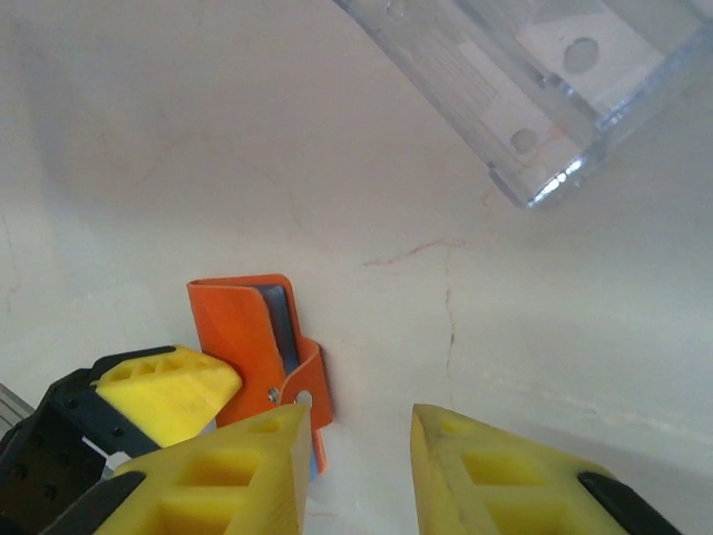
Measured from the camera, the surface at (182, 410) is 8 in away.
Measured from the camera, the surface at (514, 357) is 6 in away.
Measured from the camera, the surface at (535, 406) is 6 in away.
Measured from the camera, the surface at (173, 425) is 8 in away.
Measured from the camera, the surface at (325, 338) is 8 in away.
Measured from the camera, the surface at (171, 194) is 10 in away.
